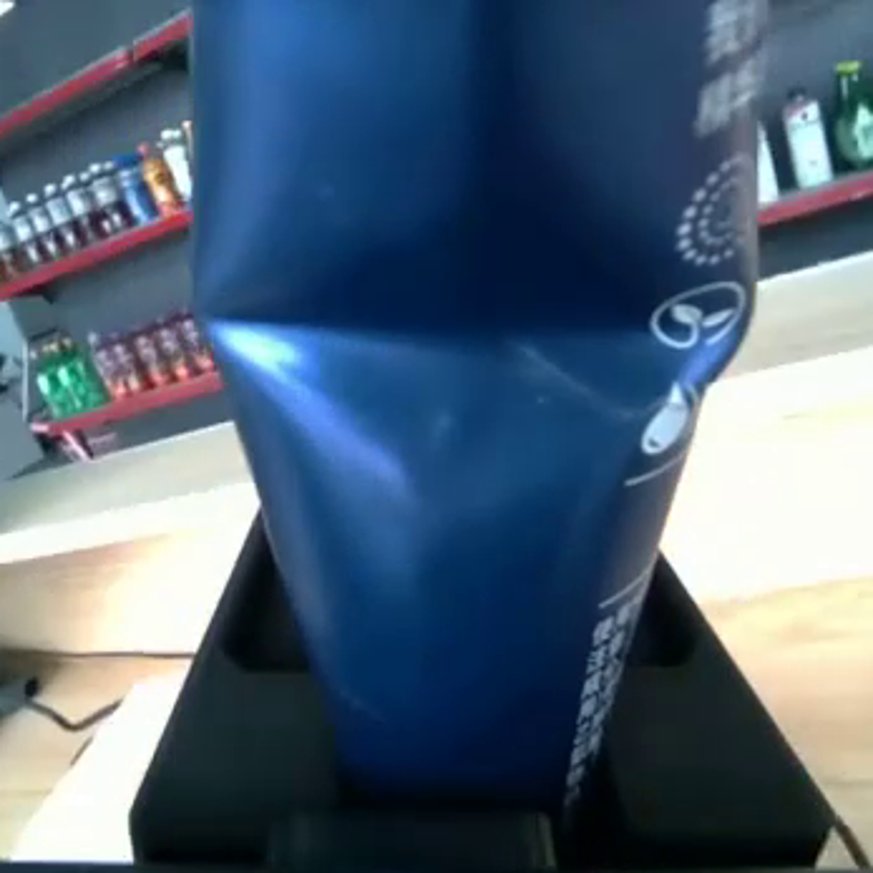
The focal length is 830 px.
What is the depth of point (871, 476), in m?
0.448
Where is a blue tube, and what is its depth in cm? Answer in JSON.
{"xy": [479, 154], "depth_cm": 4.4}
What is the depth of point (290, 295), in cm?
5.0
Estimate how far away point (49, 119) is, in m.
1.967
